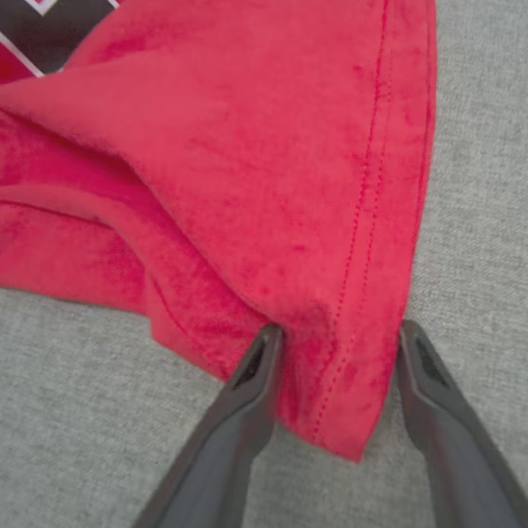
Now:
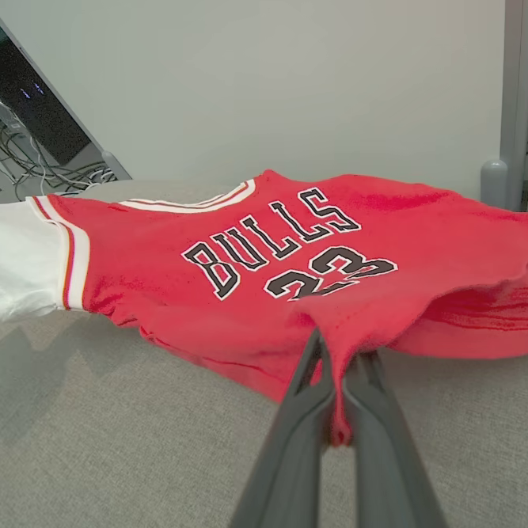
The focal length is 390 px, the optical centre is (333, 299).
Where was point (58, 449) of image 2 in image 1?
out of view
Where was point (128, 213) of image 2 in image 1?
out of view
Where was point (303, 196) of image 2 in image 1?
out of view
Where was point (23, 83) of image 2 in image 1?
out of view
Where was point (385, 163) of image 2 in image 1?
out of view
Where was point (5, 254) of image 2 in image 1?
out of view
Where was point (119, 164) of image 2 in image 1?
out of view
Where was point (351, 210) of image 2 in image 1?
out of view
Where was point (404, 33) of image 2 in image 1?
out of view
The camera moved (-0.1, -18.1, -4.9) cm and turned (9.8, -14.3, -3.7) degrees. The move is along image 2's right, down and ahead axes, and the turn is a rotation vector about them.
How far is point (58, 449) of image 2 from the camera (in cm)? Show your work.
Same point in image 1: out of view, so can't triangulate
Estimated depth ~ 29.2 cm
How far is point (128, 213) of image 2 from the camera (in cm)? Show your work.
Same point in image 1: out of view, so can't triangulate
Estimated depth ~ 35.3 cm
